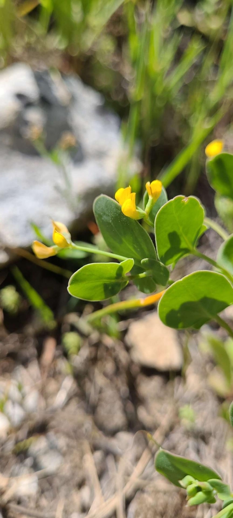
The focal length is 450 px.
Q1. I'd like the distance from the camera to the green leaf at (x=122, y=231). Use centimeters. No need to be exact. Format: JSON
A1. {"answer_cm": 14}

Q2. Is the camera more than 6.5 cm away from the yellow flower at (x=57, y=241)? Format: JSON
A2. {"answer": true}

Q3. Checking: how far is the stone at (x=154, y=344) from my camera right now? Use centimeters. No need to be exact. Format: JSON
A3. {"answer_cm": 22}

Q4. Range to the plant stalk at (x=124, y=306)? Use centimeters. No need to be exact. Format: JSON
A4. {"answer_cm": 19}

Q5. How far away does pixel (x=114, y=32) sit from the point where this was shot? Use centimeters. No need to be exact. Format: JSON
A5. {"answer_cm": 30}

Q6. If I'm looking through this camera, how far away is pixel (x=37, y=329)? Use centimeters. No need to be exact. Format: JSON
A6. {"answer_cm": 23}

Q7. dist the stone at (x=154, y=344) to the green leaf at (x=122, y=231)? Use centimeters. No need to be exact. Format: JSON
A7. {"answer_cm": 10}

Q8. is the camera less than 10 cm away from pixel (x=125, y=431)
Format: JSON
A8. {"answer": false}

